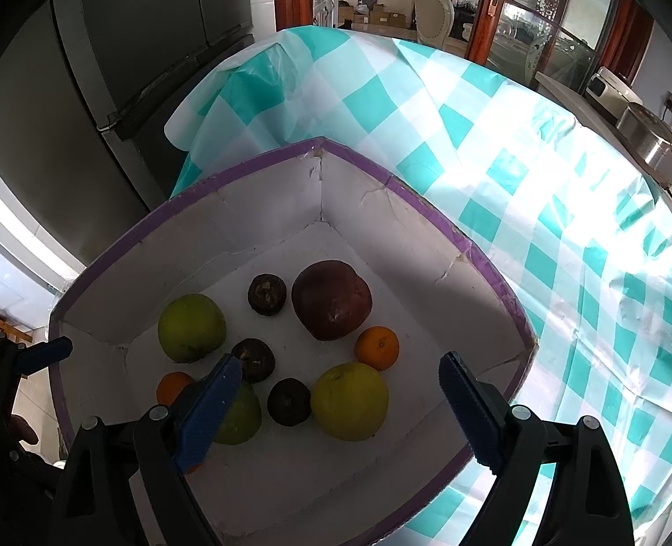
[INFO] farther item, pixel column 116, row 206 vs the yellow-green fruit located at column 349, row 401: Pixel column 116, row 206.
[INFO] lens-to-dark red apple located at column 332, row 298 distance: 22.0 cm.
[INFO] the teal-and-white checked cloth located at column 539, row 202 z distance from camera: 33.9 cm.
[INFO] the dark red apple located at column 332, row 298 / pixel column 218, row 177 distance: 14.0 cm.
